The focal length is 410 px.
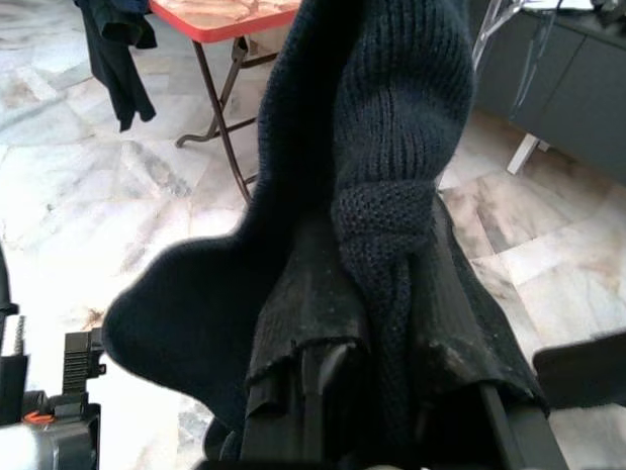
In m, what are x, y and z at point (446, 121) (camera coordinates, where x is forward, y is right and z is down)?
(0.065, 0.021, -0.018)

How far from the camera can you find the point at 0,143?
4.519 ft

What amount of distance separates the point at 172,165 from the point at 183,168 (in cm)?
4.0

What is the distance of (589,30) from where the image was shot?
39.16 inches

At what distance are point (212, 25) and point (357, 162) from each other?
2.001ft

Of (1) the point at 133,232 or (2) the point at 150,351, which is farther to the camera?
(1) the point at 133,232

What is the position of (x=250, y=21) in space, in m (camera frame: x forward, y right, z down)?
(0.601, -0.093, -0.316)

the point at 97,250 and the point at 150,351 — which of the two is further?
the point at 97,250

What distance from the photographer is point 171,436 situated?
844 mm

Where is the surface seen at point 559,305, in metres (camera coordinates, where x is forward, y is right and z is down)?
(1.069, 0.647, 0.185)

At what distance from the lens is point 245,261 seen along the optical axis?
0.311 feet

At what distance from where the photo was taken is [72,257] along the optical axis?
3.628ft

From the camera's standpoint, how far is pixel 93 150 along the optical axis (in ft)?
4.536

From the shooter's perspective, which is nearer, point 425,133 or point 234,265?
point 425,133

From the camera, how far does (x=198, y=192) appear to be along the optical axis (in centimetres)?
128.1

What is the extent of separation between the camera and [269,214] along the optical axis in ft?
0.283

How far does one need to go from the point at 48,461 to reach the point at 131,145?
1363 mm

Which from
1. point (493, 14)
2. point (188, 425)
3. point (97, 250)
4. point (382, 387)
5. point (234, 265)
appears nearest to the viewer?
point (382, 387)

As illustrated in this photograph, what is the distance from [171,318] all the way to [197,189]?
124.7 centimetres

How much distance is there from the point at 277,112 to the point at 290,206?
0.065ft

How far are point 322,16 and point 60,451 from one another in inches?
9.87

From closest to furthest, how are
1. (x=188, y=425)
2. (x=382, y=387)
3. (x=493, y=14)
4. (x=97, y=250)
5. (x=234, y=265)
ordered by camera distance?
(x=382, y=387) < (x=234, y=265) < (x=493, y=14) < (x=188, y=425) < (x=97, y=250)

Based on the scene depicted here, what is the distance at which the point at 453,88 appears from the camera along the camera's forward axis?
6.4 cm
